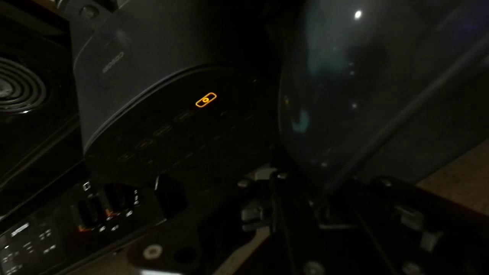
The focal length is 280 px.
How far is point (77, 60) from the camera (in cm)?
36.1
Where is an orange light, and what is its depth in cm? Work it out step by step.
Pixel: (205, 100)
Opposite edges: (197, 106), (215, 93)
Apparent size = sqrt((215 - 197)^2 + (106 - 93)^2) = 22 px
True size ≈ 2.4 cm
Distance from the camera = focal length * true size / apparent size = 280 * 2.4 / 22 = 30.5 cm
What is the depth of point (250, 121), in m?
0.339
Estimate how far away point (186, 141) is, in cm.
33.9
